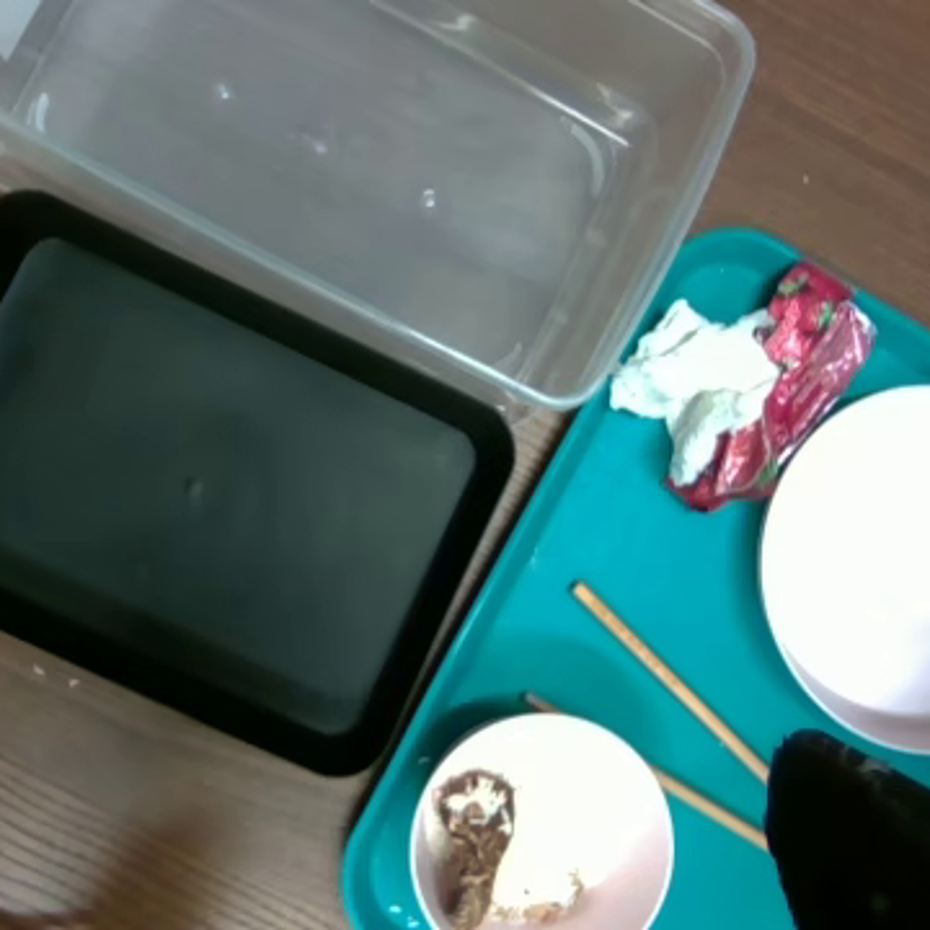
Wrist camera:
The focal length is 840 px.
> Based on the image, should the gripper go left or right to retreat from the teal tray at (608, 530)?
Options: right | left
left
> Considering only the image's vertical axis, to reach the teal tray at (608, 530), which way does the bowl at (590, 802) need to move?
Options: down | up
up
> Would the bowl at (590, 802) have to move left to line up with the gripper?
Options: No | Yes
Yes
